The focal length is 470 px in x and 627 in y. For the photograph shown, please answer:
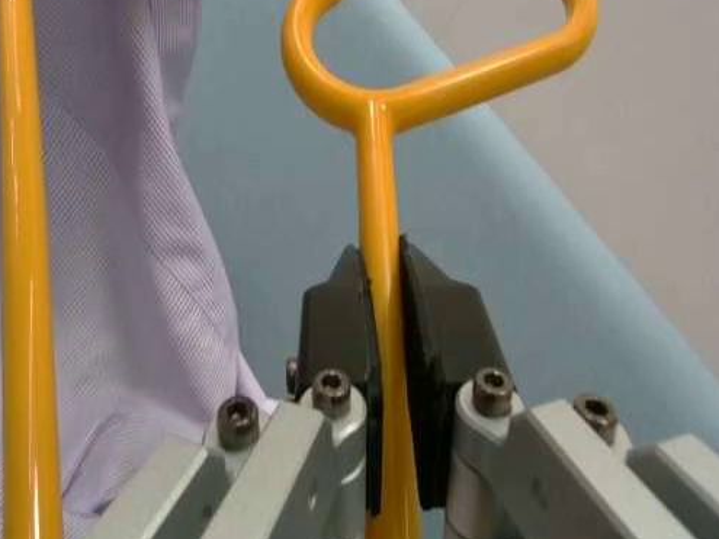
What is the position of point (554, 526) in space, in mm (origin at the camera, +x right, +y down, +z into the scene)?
(29, 29, 71)

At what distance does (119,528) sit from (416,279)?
0.077 meters

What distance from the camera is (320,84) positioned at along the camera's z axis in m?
0.148

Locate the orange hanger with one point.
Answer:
[375,150]

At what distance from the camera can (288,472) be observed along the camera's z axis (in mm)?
69

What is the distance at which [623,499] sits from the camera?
63 mm

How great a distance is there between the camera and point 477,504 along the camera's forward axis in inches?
3.55

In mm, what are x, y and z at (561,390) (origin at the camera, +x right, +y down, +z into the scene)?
(194, 87, 459)

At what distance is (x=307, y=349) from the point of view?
99 mm

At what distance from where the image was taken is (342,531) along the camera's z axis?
0.089 metres

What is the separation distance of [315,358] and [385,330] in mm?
30

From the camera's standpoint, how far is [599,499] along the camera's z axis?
0.205ft

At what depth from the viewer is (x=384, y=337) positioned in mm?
122
